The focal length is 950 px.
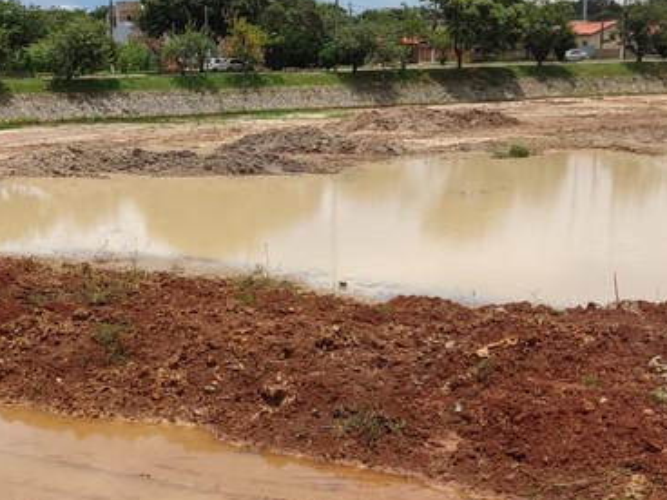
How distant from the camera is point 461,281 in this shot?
52.0ft

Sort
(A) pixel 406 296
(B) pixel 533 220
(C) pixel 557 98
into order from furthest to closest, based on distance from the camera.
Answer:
(C) pixel 557 98 → (B) pixel 533 220 → (A) pixel 406 296

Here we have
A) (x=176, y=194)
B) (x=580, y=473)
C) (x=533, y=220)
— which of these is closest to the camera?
(x=580, y=473)

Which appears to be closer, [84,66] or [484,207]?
[484,207]

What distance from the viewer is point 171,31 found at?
75.3 m

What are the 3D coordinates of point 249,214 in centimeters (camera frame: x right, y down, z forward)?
(-199, -83, 2253)

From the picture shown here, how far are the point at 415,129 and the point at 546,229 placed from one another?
67.6ft

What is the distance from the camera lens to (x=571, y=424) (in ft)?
29.3

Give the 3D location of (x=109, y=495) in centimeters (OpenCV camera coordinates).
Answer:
(-200, 220, 845)

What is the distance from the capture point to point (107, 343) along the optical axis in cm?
1150

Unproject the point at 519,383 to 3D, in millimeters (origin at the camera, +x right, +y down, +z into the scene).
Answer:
(1934, 1387, 9863)

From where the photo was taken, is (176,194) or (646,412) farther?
(176,194)

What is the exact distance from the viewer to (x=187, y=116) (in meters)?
49.2

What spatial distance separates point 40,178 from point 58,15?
4073cm

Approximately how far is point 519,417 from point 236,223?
515 inches

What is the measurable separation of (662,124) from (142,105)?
25.5m

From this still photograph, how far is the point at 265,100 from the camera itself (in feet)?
175

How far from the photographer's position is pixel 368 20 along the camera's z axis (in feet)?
210

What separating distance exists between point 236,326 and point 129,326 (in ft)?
4.45

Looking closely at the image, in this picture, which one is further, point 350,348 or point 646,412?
point 350,348

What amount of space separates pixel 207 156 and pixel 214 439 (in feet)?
70.8

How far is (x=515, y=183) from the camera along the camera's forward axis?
2710 cm

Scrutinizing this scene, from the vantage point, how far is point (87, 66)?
4955 centimetres
